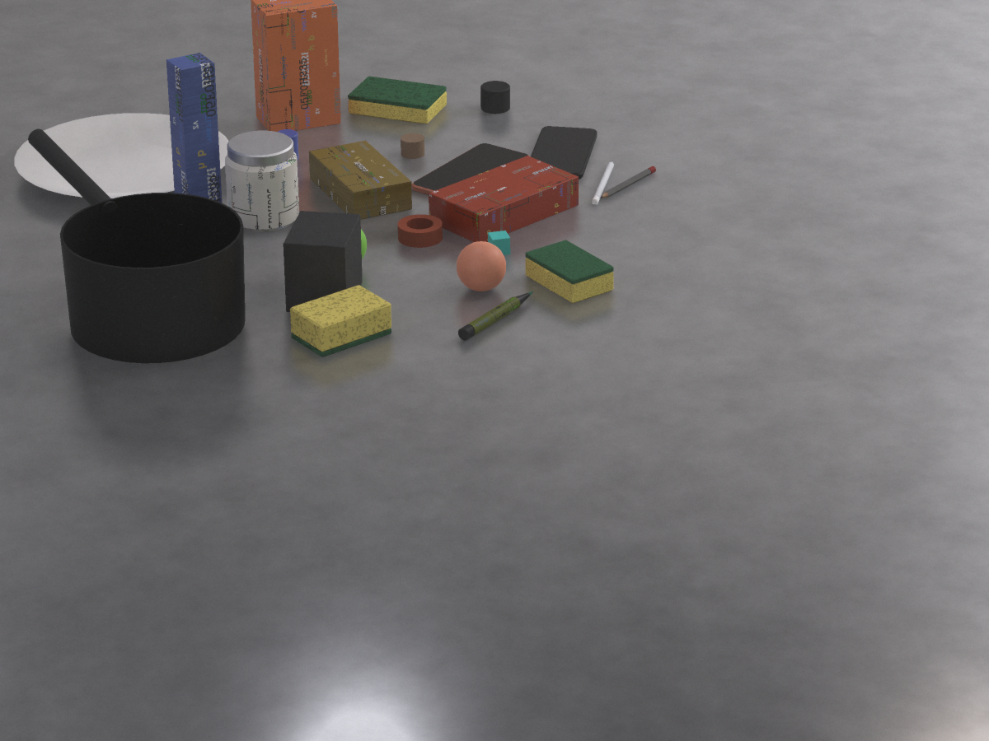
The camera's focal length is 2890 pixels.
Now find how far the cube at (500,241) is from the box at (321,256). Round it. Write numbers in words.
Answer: Twenty-six centimetres
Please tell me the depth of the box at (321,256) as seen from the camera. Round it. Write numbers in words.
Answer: Three hundred twenty-one centimetres
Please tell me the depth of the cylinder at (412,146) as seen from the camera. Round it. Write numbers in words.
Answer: Three hundred sixty-two centimetres
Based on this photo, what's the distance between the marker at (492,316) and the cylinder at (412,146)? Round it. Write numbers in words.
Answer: Forty-eight centimetres
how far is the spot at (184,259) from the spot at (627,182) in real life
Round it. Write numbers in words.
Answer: Fifty-nine centimetres
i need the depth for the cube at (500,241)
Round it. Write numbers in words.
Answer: Three hundred thirty-seven centimetres
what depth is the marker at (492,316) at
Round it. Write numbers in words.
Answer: Three hundred twenty-one centimetres
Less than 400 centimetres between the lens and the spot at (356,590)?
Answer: Yes
